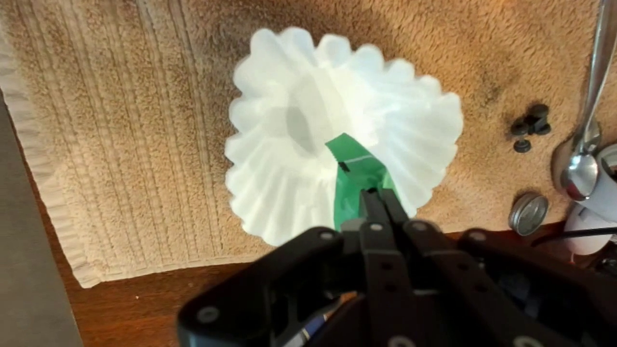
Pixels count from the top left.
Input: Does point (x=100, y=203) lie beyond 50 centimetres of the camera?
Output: No.
